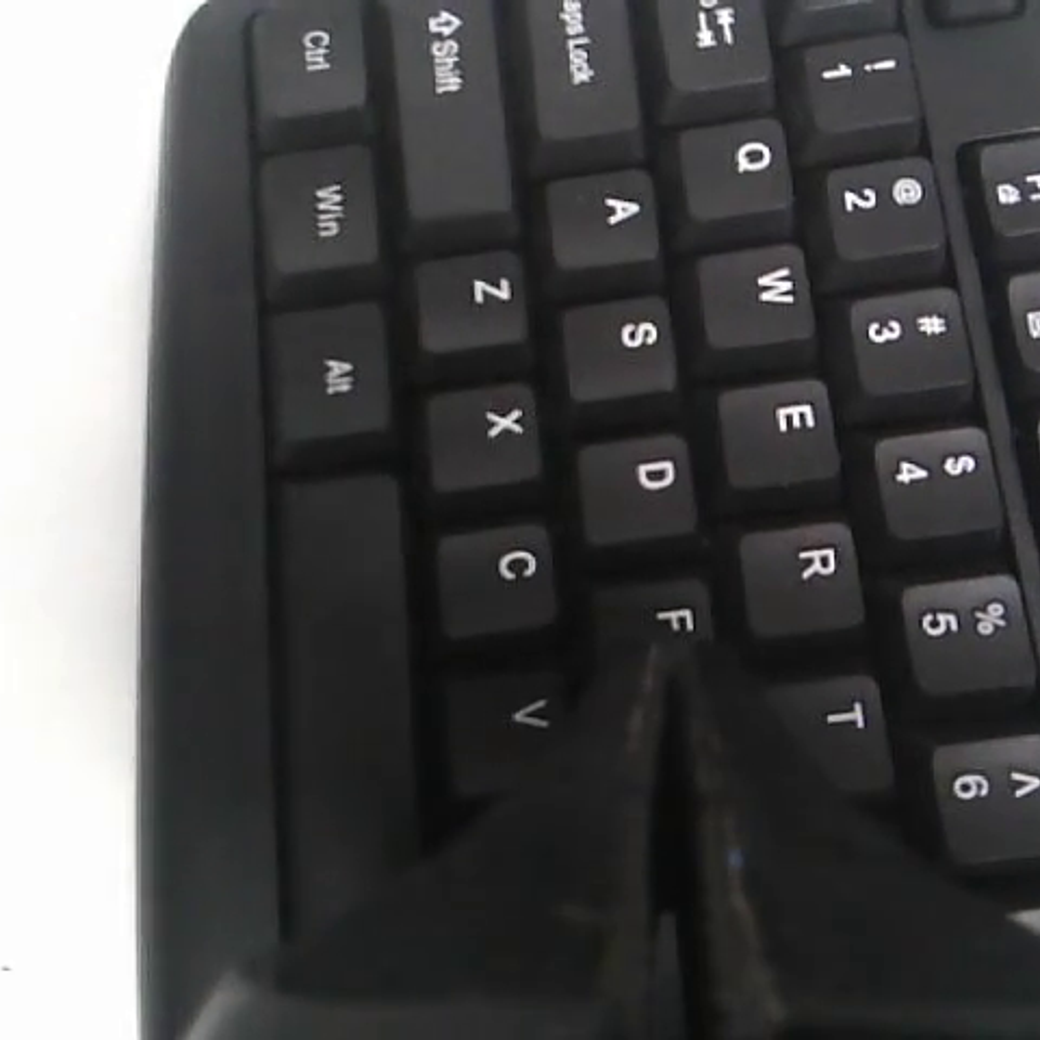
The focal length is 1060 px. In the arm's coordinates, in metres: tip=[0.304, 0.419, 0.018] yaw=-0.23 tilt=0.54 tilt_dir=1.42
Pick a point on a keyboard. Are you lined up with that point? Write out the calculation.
Keyboard: at (757, 326)
Spot straight below the gripper: (671, 767)
Offset right in the image: about 0.010 m
Offset up in the image: about 0.058 m
Image right, in the arm's axes = (cos(yaw), sin(yaw)) = (cos(-0.23), sin(-0.23)) = (0.974, -0.228)
Image up, in the arm's axes = (-sin(yaw), cos(yaw)) = (0.228, 0.974)
Move = offset right * image right + offset up * image up = 0.010 * (0.974, -0.228) + 0.058 * (0.228, 0.974) = (0.023, 0.054) m
New position = tip + move = (0.304, 0.419) + (0.023, 0.054) = (0.327, 0.473) m
Length of the move = sqrt(0.023^2 + 0.054^2) = 0.059 m
Lined up (within 0.02 m)? 0.059 >= 0.02, so no
